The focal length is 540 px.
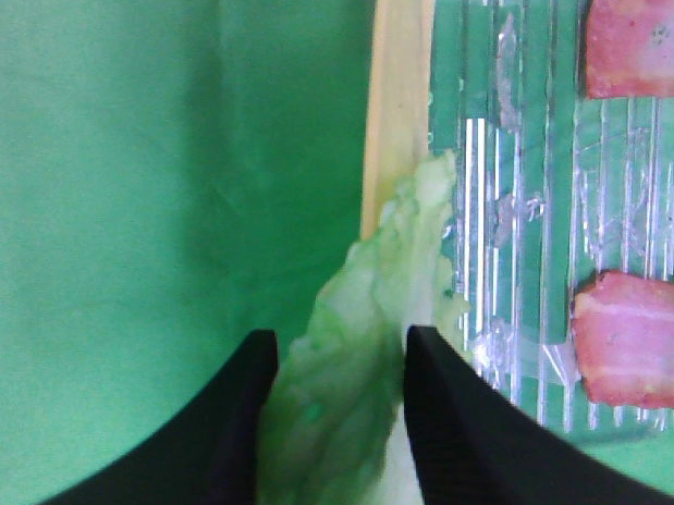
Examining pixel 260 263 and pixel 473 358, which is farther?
pixel 473 358

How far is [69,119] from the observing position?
0.520 feet

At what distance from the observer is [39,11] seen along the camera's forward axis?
153 mm

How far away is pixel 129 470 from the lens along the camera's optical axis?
7.0 centimetres

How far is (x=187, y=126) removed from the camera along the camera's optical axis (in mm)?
166

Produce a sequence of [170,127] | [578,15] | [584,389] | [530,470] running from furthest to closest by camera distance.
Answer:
[584,389]
[578,15]
[170,127]
[530,470]

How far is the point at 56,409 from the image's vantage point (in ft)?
0.56

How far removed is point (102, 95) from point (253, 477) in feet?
0.38

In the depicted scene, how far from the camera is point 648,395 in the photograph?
0.20 metres

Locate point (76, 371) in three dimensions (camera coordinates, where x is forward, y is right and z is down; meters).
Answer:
(0.171, -0.081, 0.037)

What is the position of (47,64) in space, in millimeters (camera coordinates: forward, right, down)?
(155, -84, -55)

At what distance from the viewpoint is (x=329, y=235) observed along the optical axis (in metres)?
0.18

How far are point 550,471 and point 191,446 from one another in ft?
0.15

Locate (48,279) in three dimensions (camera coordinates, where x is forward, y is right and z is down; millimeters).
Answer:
(165, -87, 8)

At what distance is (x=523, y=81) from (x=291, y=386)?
0.14 metres

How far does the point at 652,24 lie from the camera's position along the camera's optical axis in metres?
0.18

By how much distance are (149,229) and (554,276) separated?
143 mm

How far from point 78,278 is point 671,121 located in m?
0.21

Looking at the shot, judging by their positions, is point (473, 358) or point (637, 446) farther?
point (637, 446)

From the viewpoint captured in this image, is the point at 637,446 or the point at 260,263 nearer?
the point at 260,263

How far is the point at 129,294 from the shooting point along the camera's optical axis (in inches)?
6.69

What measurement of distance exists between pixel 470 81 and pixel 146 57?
10.5cm

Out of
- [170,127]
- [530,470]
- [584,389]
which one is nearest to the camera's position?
[530,470]
